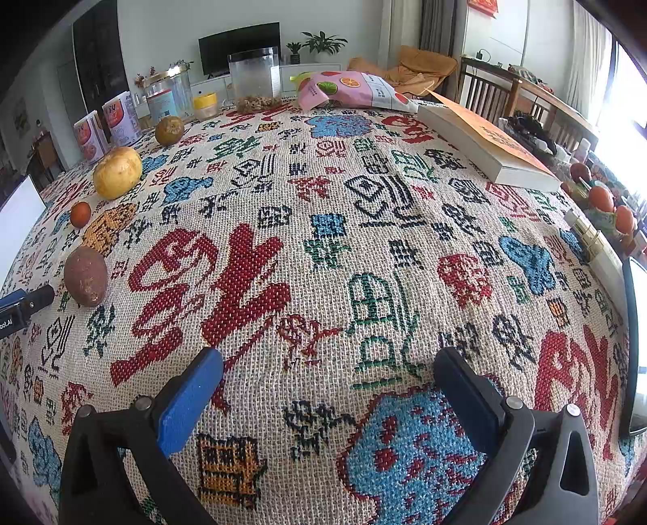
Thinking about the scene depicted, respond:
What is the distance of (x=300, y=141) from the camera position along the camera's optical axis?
0.808ft

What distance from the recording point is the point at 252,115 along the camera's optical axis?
33.4 centimetres

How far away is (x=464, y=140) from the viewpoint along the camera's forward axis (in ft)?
0.775

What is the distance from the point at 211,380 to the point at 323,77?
0.423 m

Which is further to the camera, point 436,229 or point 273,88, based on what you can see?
point 273,88

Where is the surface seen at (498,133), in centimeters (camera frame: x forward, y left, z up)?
(25.3, -25.1, 21.2)

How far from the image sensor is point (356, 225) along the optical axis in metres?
0.165

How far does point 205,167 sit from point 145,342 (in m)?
0.192

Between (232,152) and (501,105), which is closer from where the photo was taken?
(232,152)

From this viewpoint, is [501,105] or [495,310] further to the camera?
[501,105]

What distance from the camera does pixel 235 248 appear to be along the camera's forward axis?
0.154m

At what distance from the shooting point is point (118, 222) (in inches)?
7.14

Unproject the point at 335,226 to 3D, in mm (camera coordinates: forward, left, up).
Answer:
(164, -6, 34)

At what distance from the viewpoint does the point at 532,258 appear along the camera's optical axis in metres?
0.147

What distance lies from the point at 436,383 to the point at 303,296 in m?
0.081

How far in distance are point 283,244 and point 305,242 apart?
0.014 meters

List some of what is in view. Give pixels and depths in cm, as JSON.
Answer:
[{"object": "snack bag", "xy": [356, 91], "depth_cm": 30.3}, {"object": "book", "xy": [485, 143], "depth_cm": 21.2}]

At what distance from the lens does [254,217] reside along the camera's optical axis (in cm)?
17.0
